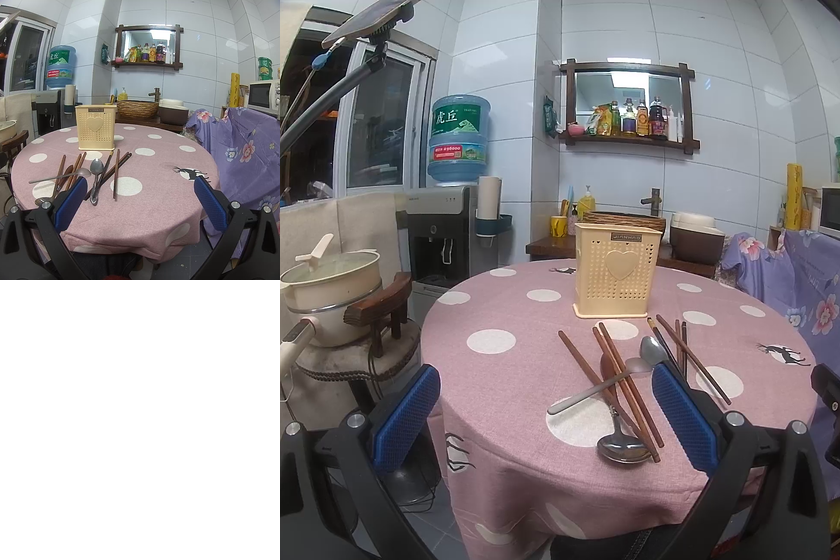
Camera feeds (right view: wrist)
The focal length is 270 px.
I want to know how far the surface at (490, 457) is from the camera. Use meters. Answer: About 0.192 m.
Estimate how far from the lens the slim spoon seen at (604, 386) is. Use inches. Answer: Depth: 10.4 in.
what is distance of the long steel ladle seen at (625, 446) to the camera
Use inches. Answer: 7.2 in or so.
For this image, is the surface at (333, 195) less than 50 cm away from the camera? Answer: No.
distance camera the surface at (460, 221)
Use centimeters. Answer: It's 92.6 cm away.
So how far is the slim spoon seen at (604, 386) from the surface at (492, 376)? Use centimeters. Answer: Straight line: 13.0 cm.
